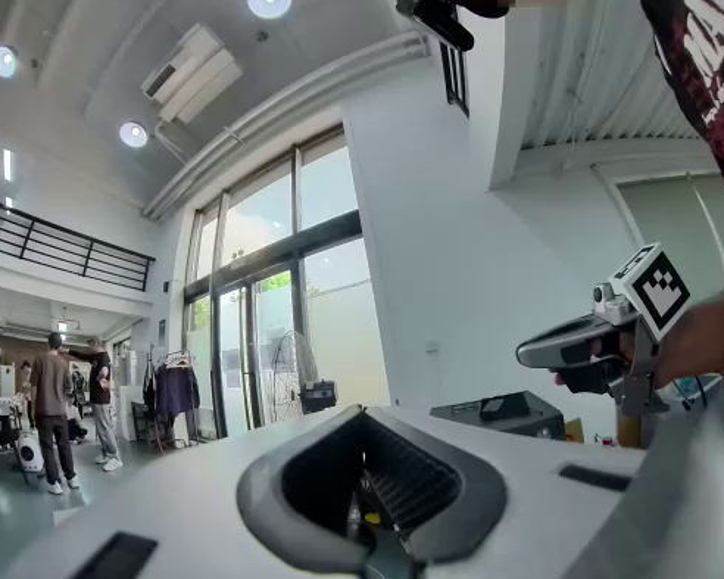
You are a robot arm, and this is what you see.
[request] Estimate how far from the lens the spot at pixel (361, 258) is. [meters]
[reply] Approximately 2.343 m.
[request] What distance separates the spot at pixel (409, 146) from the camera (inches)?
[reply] Approximately 79.5 in.
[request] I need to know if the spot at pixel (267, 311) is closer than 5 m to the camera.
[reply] Yes.
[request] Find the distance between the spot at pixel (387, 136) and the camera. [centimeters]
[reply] Approximately 215.2 cm.
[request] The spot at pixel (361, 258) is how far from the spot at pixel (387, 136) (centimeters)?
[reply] Approximately 137.9 cm.
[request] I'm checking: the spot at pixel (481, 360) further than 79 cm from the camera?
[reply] Yes.
